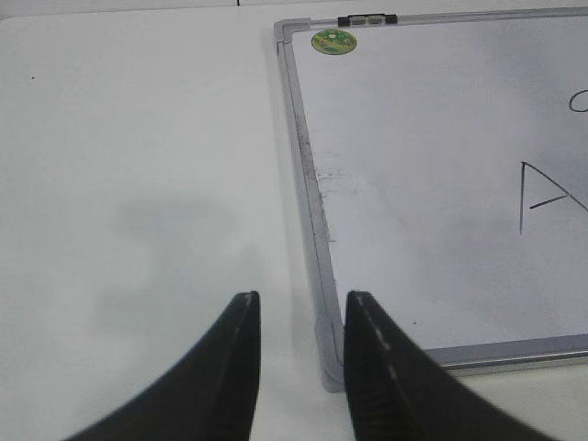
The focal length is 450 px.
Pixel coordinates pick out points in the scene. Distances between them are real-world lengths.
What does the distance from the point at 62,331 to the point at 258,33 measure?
408mm

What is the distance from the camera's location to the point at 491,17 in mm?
578

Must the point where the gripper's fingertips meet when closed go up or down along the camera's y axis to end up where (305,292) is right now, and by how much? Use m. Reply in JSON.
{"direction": "down", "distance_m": 0.031}

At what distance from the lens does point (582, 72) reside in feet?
1.674

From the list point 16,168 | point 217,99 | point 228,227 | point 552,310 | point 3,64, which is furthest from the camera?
point 3,64

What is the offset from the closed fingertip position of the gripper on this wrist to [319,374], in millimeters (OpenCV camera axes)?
(14, 79, 187)

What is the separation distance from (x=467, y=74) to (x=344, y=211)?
0.243 m

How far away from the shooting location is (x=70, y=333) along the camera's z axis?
1.072ft

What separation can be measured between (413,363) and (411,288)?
10.53 inches

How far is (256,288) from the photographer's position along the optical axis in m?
0.348

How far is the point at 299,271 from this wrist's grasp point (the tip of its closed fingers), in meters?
0.237

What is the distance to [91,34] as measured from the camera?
1.861 feet

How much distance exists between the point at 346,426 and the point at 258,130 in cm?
28.3

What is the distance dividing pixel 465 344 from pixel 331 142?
0.216 metres

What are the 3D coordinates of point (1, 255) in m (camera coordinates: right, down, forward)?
(-0.236, 0.041, 0.367)

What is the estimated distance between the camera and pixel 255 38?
56.3 cm

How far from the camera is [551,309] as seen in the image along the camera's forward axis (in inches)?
13.03

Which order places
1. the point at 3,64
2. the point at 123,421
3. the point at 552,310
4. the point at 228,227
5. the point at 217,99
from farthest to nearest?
1. the point at 3,64
2. the point at 217,99
3. the point at 228,227
4. the point at 552,310
5. the point at 123,421

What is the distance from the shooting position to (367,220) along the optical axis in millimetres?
379

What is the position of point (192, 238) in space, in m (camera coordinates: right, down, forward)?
(-0.085, 0.028, 0.377)

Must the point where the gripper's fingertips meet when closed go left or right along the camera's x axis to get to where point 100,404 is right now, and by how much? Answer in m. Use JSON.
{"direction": "left", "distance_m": 0.128}

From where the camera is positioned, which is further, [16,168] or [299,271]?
[16,168]

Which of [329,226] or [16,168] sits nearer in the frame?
[329,226]

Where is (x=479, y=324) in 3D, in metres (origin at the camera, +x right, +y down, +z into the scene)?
(0.131, 0.085, 0.323)

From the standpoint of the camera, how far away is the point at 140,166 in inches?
16.87

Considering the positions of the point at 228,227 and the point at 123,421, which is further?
the point at 228,227

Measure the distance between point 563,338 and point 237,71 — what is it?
40.7 centimetres
